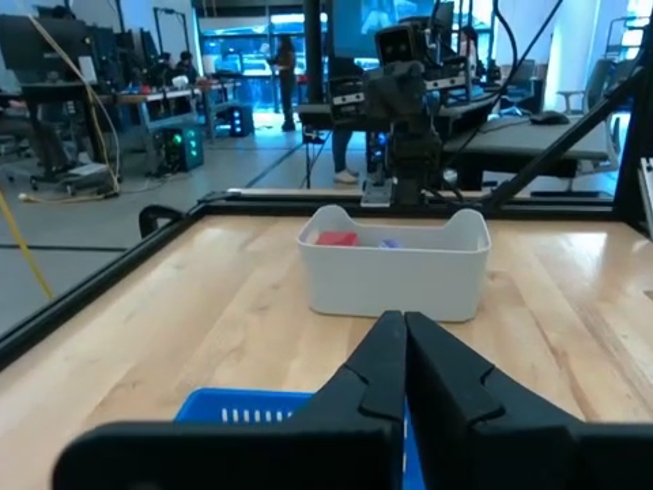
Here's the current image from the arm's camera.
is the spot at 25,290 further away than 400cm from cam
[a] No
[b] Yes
a
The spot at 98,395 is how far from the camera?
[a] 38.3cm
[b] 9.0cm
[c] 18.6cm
a
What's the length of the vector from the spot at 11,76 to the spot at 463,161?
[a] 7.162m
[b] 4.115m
b
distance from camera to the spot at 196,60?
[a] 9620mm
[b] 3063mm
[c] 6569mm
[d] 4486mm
d
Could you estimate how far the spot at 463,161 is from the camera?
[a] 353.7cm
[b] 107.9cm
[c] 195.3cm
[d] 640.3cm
b
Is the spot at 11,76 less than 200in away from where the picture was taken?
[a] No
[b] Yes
b
